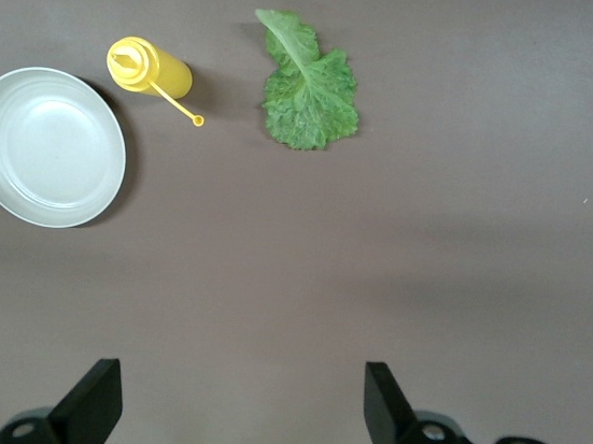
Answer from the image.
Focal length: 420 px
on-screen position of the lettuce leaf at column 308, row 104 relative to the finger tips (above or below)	above
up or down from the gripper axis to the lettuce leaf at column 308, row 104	up
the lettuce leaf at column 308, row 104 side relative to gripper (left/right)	right
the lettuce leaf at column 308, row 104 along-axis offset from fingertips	347 millimeters
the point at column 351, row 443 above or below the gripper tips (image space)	below
